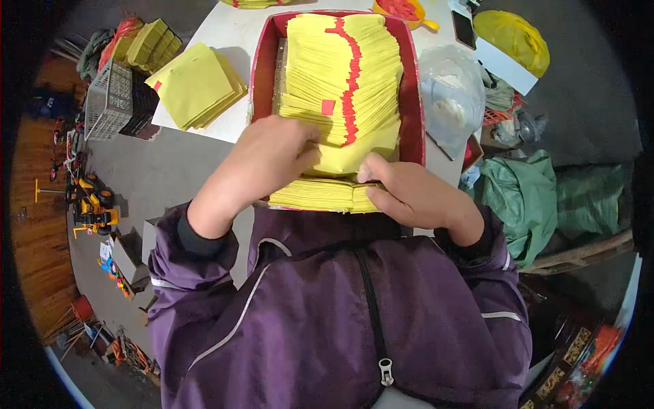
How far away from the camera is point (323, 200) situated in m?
0.28

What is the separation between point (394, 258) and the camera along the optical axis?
237 millimetres

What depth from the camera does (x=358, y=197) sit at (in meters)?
0.28

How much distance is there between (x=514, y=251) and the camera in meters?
0.60

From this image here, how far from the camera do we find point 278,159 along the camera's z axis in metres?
0.18

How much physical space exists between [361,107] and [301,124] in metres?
0.12

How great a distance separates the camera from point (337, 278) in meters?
0.22

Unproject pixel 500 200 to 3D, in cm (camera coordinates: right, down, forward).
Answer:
(66.0, -1.0, 61.2)

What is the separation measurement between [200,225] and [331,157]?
18.6 centimetres

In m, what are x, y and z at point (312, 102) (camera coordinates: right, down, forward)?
(-0.025, -0.143, 0.271)

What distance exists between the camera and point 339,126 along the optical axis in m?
0.28

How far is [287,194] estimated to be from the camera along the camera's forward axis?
0.27m

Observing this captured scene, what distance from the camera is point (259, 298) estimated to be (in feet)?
0.65

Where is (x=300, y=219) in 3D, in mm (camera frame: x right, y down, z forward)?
(-56, 31, 391)
